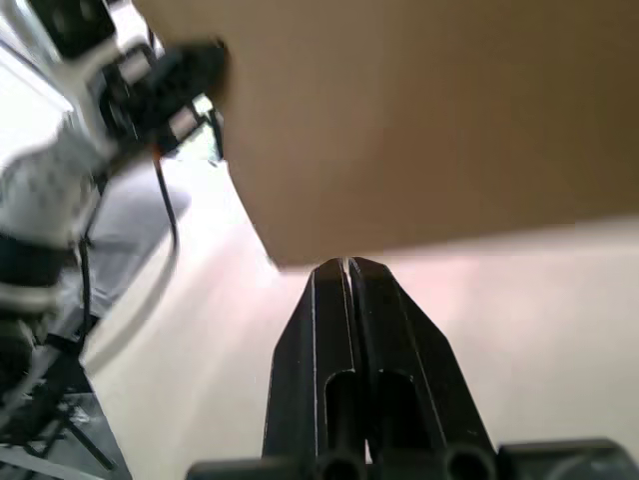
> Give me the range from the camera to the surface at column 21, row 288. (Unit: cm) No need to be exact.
Around 26 centimeters
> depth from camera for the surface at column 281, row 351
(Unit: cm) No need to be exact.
Around 7 centimeters
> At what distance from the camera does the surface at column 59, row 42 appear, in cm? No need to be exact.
Around 20 centimeters
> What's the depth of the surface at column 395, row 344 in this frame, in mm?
Around 65 millimeters
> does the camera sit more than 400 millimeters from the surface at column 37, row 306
No
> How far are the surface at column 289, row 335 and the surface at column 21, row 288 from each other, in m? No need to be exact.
Around 0.26 meters
